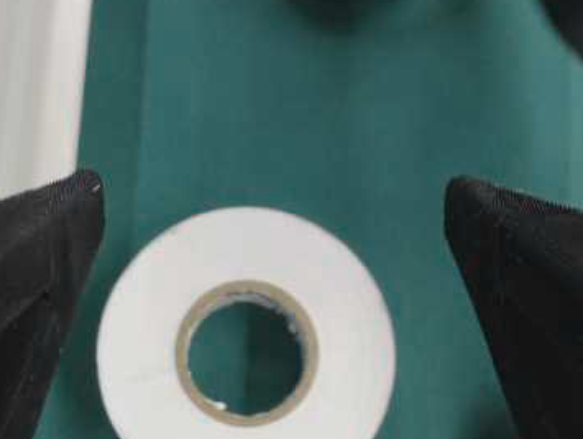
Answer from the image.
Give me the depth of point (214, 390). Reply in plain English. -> 28.2cm from the camera.
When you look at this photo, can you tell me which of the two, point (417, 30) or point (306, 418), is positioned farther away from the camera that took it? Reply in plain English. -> It would be point (417, 30).
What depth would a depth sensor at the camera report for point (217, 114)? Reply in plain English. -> Point (217, 114) sits about 30.1cm away.
